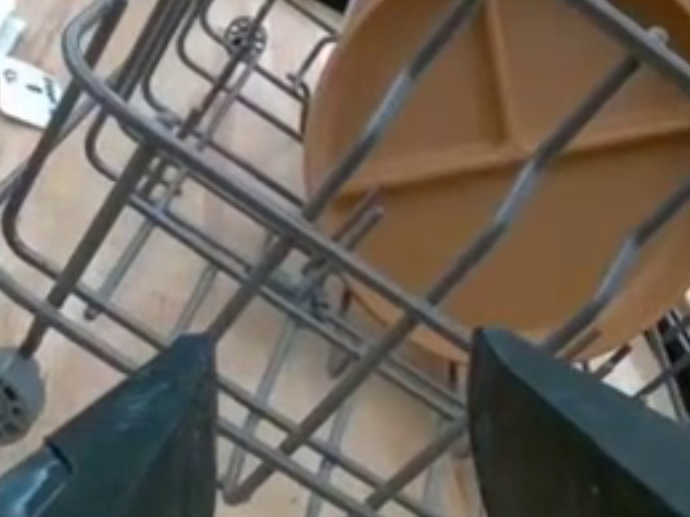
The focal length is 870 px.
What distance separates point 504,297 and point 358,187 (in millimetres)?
84

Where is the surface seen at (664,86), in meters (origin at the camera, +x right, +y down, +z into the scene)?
(0.139, -0.076, 0.391)

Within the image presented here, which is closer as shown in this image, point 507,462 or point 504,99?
point 507,462

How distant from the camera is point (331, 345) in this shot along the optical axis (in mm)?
386

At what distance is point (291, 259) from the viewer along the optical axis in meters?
0.41

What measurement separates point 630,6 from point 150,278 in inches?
9.30

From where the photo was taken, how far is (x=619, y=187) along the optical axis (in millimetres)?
399

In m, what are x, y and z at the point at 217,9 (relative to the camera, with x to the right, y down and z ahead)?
(-0.091, -0.177, 0.601)

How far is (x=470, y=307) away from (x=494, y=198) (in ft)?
0.17

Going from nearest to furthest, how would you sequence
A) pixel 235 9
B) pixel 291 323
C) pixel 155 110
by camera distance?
pixel 291 323
pixel 155 110
pixel 235 9

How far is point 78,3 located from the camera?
0.49 m

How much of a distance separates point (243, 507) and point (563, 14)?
9.66 inches

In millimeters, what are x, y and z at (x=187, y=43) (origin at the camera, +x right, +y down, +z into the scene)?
(-99, -135, 531)

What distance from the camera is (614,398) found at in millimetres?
85

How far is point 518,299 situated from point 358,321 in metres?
0.07

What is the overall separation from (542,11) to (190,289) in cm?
19.3

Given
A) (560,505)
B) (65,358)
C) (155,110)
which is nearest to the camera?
(560,505)

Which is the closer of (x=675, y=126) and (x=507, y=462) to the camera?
(x=507, y=462)

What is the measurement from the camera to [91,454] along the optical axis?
0.07 meters

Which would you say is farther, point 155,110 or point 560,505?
point 155,110

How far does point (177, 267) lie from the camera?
366 millimetres

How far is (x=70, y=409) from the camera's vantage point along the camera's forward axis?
278 mm

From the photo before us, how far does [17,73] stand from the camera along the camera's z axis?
1.305ft
